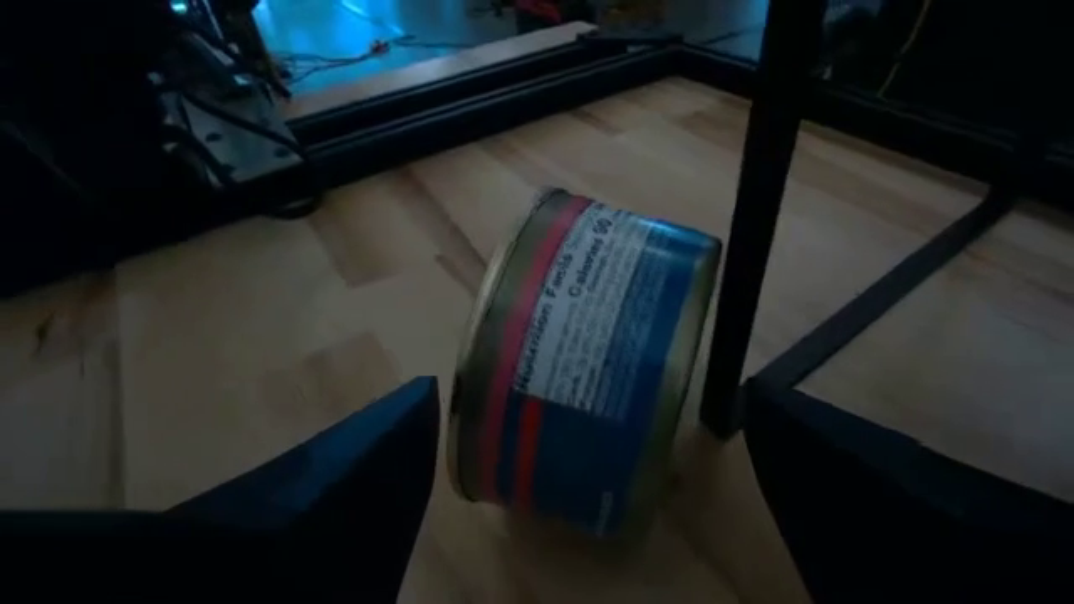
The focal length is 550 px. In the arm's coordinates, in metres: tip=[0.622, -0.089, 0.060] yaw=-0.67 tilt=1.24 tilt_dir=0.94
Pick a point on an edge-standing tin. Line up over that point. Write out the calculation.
Edge-standing tin: at (591, 307)
Going straight down, the gripper lands at: (592, 397)
Error right in the picture ~ 0.001 m
Error up in the picture ~ 0.011 m
Picture right, in the arm's axes = (cos(yaw), sin(yaw)) = (cos(-0.67), sin(-0.67)) = (0.784, -0.621)
Picture up, in the arm's axes = (-sin(yaw), cos(yaw)) = (0.621, 0.784)
Move = error right * picture right + error up * picture up = 0.001 * (0.784, -0.621) + 0.011 * (0.621, 0.784) = (0.008, 0.008) m
Goal = tip + move = (0.622, -0.089) + (0.008, 0.008) = (0.630, -0.081) m
Length of the move = sqrt(0.008**2 + 0.008**2) = 0.011 m
Lined up before the move (within 0.02 m)? 0.011 < 0.02, so yes
